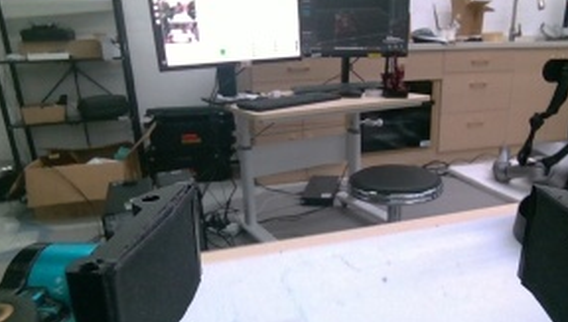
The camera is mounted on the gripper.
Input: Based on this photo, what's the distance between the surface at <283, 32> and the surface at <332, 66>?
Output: Approximately 0.87 m.
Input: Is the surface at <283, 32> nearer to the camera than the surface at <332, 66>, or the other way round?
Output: The surface at <283, 32>.
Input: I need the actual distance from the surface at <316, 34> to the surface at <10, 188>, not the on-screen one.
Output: Approximately 2.04 m.
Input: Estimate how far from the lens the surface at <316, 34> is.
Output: Approximately 1.94 m.
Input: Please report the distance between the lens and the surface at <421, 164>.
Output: Approximately 2.95 m.
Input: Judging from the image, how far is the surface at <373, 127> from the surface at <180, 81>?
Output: Approximately 1.35 m.
